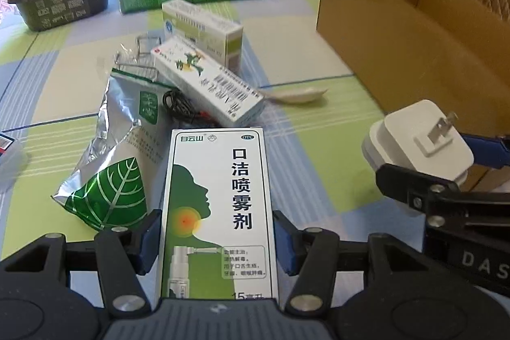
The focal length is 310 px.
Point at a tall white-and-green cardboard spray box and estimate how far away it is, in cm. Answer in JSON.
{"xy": [218, 209], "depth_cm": 13.2}
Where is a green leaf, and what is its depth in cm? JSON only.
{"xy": [110, 184], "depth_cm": 20.7}
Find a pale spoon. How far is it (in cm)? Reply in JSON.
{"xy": [299, 95], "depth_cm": 33.5}
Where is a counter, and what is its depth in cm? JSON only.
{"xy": [33, 79], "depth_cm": 38.0}
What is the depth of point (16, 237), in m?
0.224
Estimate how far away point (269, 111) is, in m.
0.329
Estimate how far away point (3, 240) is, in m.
0.221
